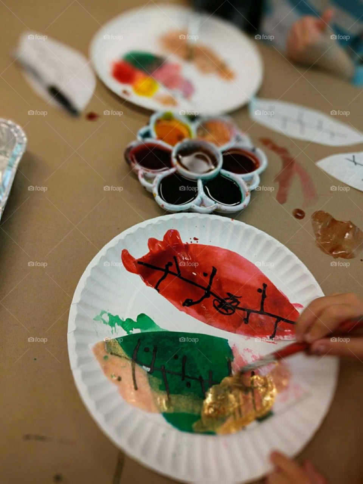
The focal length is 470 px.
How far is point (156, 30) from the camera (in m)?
0.651
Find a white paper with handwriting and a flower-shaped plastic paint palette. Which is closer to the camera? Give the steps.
White paper with handwriting: at (56, 69), depth ≈ 59.8 cm
Flower-shaped plastic paint palette: at (195, 163), depth ≈ 52.7 cm
Comparison: 52.7 < 59.8
Closer: flower-shaped plastic paint palette
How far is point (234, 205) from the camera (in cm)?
50.8
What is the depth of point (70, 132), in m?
0.561
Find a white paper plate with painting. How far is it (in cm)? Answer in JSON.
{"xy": [177, 60], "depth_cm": 62.9}
